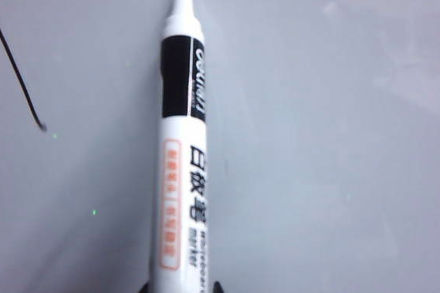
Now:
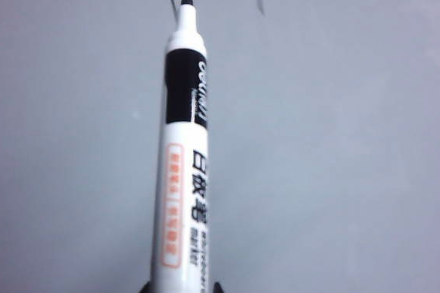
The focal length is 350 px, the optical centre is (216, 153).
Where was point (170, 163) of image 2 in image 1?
moved
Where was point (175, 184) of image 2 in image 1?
moved
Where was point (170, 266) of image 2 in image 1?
moved
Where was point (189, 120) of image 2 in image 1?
moved
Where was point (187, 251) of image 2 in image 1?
moved
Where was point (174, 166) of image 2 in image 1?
moved
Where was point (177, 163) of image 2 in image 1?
moved
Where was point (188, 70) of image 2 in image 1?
moved
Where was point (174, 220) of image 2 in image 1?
moved
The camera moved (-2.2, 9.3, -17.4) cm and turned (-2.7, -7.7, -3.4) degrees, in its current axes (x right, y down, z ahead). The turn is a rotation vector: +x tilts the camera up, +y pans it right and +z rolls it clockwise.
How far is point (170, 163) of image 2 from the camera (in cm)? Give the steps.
Match in image 1: it moved, so can't triangulate
Depth ≈ 9.1 cm
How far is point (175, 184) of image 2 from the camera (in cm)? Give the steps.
Match in image 1: it moved, so can't triangulate
Depth ≈ 8.8 cm
